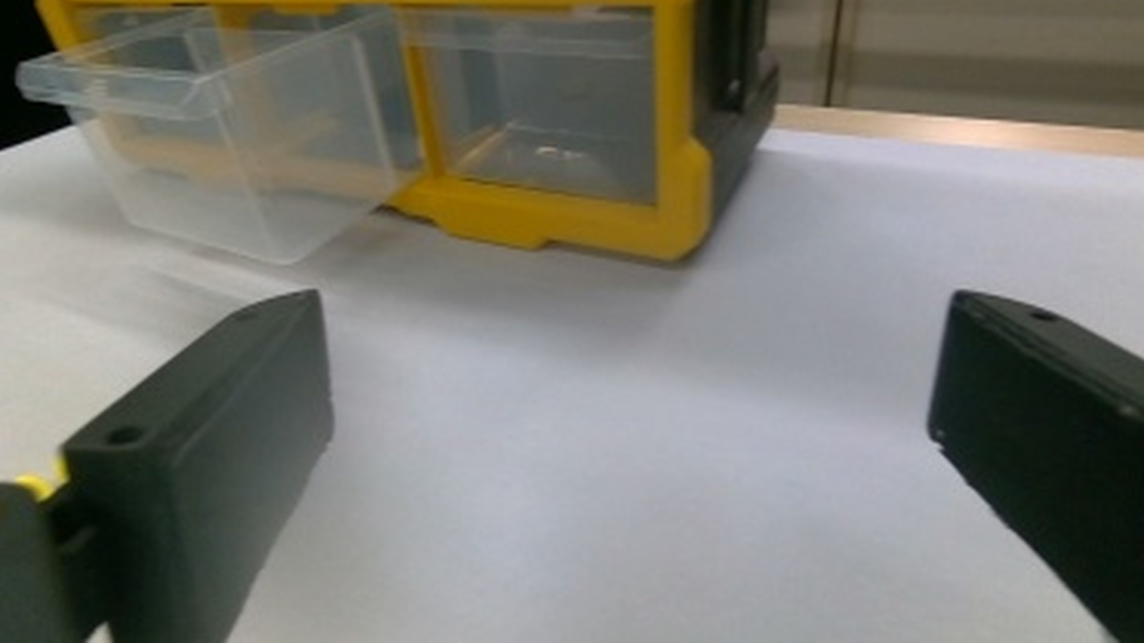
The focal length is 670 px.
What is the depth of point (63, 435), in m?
0.230
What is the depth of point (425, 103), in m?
0.307
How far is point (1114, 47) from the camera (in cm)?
114.8
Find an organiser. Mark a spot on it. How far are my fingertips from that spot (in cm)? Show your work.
Where the fingertips would meet: at (620, 311), depth ≈ 11.2 cm
Organiser: at (250, 139), depth ≈ 24.1 cm
Ahead = object depth - fingertip depth = 24.1 - 11.2 = 12.9 cm
Right of the fingertips ≈ -12.4 cm
Down from the fingertips ≈ -5.5 cm
Distance = √(ahead² + right² + down²) = √(12.9² + (-12.4)² + (-5.5)²) = 18.7 cm
